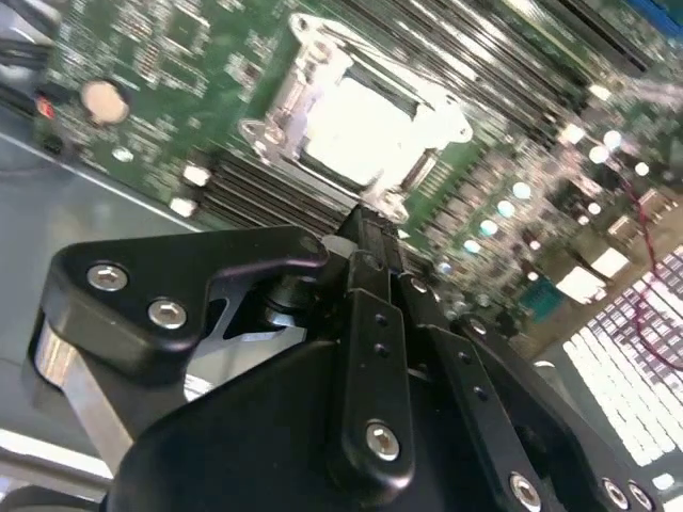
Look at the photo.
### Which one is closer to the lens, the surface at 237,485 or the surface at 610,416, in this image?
The surface at 237,485.

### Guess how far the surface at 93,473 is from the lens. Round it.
Around 12 cm.

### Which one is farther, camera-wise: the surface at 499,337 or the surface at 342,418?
The surface at 499,337.

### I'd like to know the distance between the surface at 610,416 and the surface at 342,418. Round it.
Around 20 cm.

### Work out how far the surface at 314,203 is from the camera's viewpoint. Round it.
Around 24 cm.

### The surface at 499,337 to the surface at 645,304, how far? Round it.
Around 14 cm.

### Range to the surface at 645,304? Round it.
Around 21 cm.

